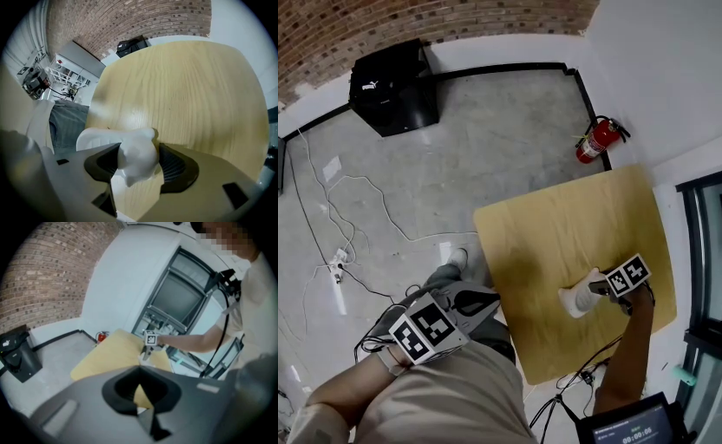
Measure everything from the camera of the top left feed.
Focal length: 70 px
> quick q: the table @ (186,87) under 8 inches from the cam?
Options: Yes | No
Yes
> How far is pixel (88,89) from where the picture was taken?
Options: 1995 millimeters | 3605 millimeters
1995 millimeters
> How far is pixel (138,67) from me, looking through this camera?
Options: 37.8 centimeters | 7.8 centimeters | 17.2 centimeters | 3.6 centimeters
17.2 centimeters
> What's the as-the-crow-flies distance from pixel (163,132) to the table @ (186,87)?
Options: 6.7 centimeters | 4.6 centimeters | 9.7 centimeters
9.7 centimeters
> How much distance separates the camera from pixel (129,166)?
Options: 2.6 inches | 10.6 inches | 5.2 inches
2.6 inches
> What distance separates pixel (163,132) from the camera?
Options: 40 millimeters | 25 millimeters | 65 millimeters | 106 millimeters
106 millimeters
